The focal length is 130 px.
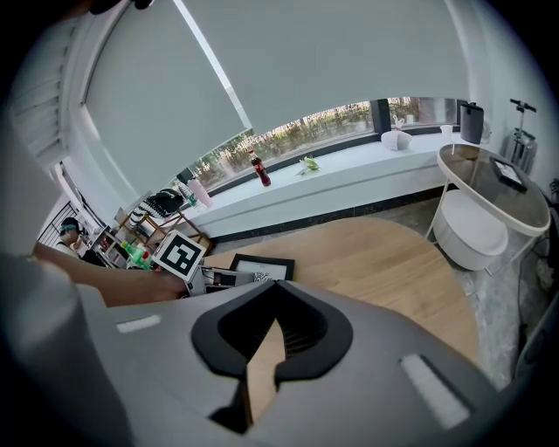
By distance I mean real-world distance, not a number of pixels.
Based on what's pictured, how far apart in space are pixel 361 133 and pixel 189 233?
1.77 m

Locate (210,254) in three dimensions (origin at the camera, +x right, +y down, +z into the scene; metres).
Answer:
(-0.715, 0.364, 1.246)

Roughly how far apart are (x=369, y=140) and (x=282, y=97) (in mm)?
632

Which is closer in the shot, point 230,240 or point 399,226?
point 399,226

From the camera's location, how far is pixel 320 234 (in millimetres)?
318

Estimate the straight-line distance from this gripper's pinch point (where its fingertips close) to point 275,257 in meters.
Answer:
0.22

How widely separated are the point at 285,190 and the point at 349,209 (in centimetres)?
44.7

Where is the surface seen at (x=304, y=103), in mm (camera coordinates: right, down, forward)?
(138, -641, 582)

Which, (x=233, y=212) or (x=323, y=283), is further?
(x=233, y=212)

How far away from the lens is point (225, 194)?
1088mm

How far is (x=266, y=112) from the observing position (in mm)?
638

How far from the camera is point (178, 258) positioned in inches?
6.97

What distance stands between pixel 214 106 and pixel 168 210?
806 millimetres

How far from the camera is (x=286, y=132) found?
2.869ft

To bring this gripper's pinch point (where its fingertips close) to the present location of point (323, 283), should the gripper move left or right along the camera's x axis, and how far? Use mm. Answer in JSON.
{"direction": "right", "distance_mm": 93}

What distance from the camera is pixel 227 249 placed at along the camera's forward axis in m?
1.20

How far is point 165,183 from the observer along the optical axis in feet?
3.46

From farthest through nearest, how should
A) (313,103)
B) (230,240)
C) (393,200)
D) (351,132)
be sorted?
(230,240)
(351,132)
(393,200)
(313,103)

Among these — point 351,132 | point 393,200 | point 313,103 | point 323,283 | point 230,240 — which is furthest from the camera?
point 230,240

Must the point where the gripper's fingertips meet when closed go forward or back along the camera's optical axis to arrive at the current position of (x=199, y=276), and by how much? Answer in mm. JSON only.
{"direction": "forward", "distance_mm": 86}

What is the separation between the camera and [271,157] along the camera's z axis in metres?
1.03

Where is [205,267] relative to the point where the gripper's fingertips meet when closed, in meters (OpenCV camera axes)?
(-0.129, 0.036, 0.111)

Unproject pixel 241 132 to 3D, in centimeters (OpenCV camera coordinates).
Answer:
(-23.9, -55.3, 73.0)

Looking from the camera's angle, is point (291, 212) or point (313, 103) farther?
point (291, 212)

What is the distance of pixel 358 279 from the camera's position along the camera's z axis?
0.21 meters

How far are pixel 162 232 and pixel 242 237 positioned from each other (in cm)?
66.8

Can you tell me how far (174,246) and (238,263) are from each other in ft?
0.52
